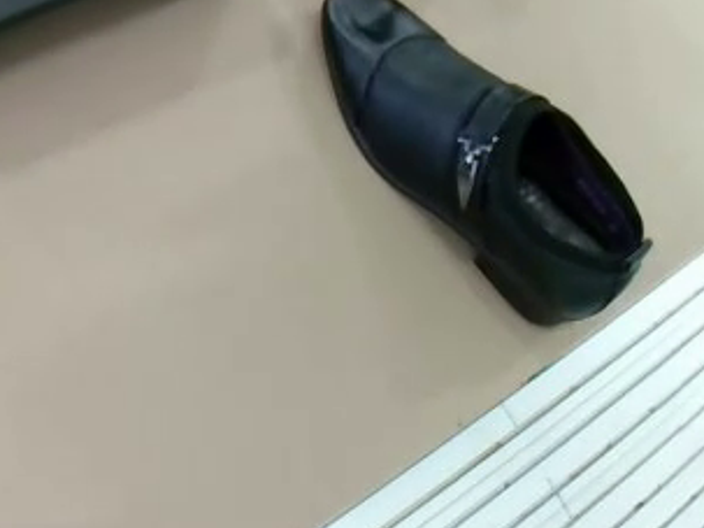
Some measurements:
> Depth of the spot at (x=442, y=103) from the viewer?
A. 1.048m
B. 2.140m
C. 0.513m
C
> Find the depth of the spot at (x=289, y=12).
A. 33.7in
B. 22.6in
B
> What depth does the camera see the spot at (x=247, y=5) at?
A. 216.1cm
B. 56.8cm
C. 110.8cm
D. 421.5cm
B
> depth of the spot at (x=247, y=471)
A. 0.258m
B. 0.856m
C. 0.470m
C
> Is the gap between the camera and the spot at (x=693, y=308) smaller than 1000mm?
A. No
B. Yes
B
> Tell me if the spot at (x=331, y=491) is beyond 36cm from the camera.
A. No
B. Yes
B
